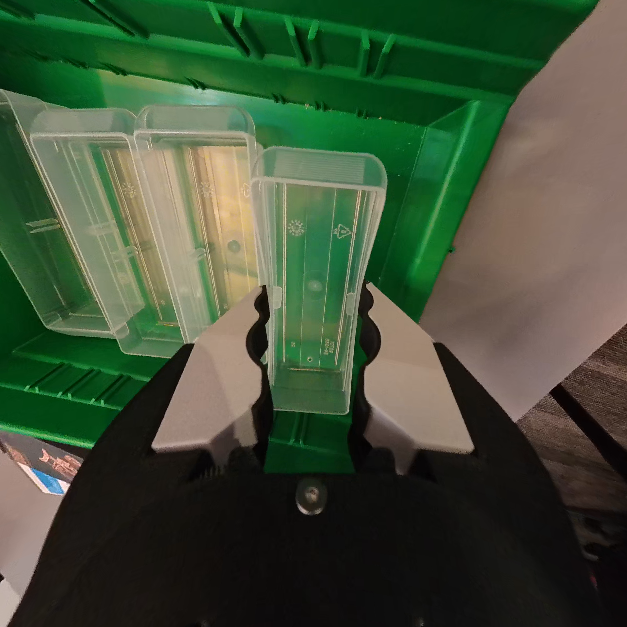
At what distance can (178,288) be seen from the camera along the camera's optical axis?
175mm

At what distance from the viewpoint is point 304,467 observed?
0.547 ft

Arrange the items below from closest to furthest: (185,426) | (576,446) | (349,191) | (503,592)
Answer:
(503,592) → (185,426) → (349,191) → (576,446)

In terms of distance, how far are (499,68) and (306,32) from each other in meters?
0.061

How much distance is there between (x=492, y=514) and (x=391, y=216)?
15.9cm

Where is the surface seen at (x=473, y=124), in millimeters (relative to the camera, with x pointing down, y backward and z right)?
(-76, -106, 65)

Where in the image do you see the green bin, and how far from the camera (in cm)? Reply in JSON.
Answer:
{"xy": [437, 190], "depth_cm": 12.4}

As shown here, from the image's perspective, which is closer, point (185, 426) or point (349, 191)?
point (185, 426)

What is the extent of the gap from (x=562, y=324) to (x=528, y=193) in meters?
0.105

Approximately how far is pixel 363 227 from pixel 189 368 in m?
0.091

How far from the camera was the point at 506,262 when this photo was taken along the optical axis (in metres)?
0.179

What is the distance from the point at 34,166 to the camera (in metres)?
0.177

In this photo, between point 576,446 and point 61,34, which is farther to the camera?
point 576,446

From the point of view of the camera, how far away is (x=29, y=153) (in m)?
0.172

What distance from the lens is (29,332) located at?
0.684 feet

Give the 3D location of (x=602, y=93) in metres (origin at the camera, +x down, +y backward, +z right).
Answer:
(-0.111, -0.133, 0.147)

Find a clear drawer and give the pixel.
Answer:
[317,281]

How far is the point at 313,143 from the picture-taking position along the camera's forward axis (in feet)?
0.512

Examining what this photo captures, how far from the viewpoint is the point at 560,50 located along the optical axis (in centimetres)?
12.8
